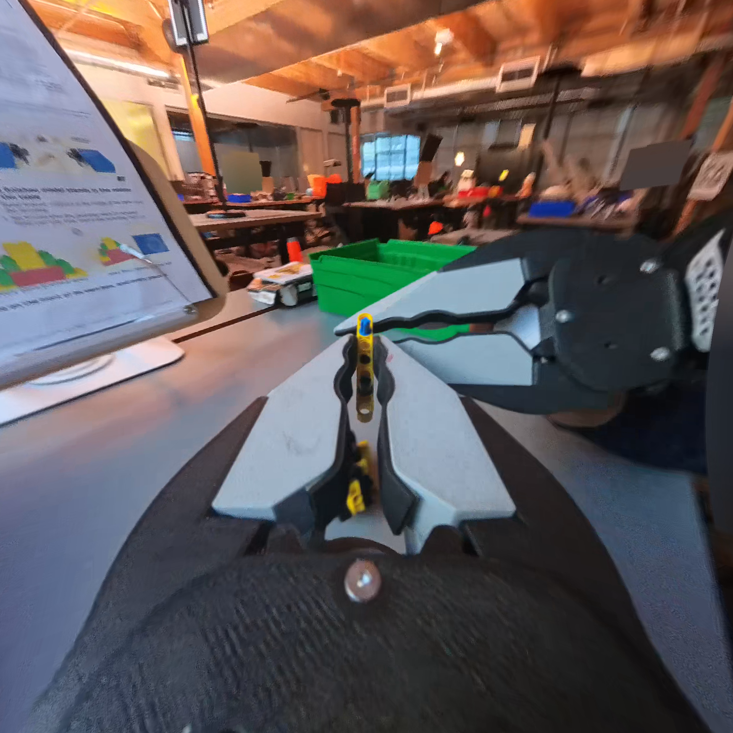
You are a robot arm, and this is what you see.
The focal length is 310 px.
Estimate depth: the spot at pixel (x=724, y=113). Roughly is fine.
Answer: 429 centimeters
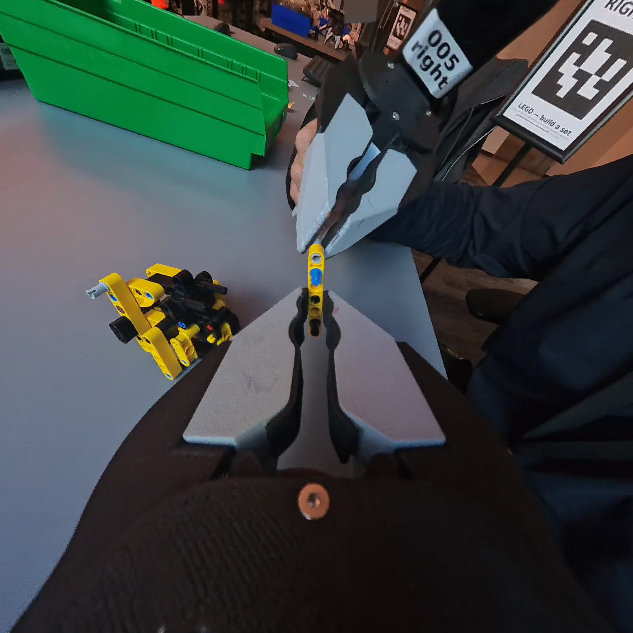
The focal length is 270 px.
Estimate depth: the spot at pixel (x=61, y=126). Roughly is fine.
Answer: 31 centimeters
